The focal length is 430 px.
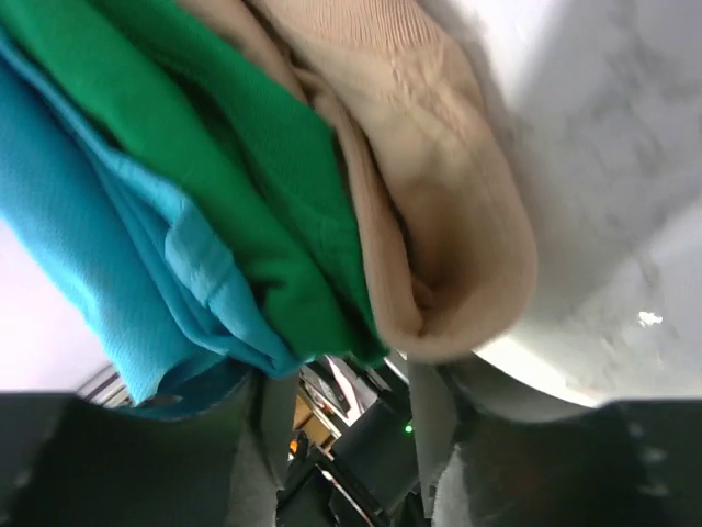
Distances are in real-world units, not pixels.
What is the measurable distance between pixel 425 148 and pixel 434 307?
0.03m

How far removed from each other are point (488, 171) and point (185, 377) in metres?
0.08

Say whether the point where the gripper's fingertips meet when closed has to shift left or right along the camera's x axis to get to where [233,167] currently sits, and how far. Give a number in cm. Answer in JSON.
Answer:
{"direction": "left", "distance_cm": 2.6}

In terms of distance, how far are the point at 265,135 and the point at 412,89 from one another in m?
0.04

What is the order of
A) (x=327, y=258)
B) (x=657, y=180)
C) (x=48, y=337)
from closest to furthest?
(x=657, y=180) < (x=327, y=258) < (x=48, y=337)

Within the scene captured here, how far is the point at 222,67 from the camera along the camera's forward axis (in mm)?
96

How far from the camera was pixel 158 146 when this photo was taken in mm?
93

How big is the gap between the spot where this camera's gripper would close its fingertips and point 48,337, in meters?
0.50

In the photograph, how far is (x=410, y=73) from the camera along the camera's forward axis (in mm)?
75

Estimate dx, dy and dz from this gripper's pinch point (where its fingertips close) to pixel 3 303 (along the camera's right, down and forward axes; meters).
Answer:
(-0.346, 0.019, 0.269)

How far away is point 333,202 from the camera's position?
92 mm

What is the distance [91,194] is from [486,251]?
91mm

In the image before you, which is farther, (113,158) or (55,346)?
(55,346)

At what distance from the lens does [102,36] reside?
0.10 meters

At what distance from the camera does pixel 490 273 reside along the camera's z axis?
3.33 inches

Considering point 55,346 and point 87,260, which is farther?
point 55,346

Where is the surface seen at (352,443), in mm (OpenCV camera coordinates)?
(-3, 126, 305)

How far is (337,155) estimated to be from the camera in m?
0.09

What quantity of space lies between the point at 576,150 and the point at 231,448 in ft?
0.24

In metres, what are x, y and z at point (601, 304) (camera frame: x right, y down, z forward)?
(0.054, 0.009, 0.093)

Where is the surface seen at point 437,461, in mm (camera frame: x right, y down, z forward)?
(17, 41, 89)

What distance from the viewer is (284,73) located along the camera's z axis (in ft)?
0.31

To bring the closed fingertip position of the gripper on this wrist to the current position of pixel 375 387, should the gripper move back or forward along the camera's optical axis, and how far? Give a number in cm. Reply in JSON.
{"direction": "forward", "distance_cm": 18.9}

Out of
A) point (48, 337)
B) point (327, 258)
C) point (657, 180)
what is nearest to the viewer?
point (657, 180)

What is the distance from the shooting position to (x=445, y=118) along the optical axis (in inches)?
2.95
